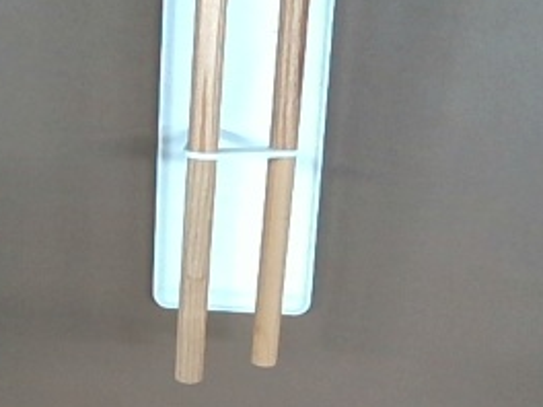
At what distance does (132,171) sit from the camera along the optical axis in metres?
0.52

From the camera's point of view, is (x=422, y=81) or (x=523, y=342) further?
(x=523, y=342)

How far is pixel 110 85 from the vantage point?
50.8 centimetres

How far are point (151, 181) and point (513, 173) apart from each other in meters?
0.24

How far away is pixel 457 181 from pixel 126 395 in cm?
26.7

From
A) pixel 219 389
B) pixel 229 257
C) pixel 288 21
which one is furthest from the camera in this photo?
pixel 219 389

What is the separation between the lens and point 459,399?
55.5 cm

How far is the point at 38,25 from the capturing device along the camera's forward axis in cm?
49.9

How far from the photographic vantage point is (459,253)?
53.7 centimetres

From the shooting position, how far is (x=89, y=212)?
1.707 feet

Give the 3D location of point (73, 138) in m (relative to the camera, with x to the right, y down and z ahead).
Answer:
(-0.128, -0.041, 0.512)

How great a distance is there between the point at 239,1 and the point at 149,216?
0.489 feet

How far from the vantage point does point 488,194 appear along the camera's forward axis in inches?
20.91

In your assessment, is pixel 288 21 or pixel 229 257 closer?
pixel 288 21

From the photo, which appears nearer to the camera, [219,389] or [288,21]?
[288,21]

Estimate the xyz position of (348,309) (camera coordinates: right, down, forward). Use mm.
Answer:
(52, 72, 540)

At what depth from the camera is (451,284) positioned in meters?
0.54

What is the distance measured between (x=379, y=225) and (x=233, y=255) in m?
0.10

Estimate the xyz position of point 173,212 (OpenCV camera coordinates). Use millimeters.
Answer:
(-63, 7, 511)

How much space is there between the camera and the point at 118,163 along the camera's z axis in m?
0.52

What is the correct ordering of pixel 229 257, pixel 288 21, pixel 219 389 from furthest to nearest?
pixel 219 389, pixel 229 257, pixel 288 21

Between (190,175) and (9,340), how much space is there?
229 millimetres

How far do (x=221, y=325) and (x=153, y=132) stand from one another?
137 mm
